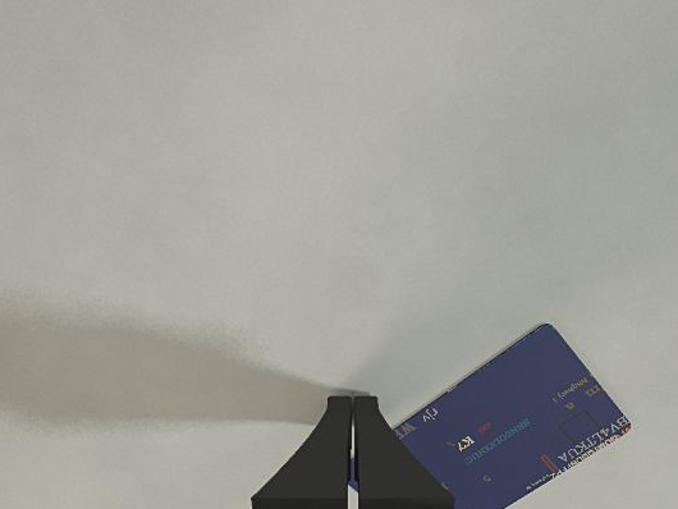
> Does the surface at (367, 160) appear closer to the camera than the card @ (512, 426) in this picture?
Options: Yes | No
Yes
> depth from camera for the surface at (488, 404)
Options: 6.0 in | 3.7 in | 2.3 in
6.0 in
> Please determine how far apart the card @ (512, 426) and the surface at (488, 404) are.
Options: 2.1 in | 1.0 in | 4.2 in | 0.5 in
0.5 in
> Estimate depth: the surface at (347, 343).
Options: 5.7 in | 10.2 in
5.7 in
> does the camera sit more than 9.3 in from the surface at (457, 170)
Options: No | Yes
No
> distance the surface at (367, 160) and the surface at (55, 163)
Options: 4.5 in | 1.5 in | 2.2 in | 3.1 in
3.1 in
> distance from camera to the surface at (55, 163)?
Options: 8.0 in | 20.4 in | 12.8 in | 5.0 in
5.0 in
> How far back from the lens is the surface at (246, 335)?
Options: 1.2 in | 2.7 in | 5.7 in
5.7 in
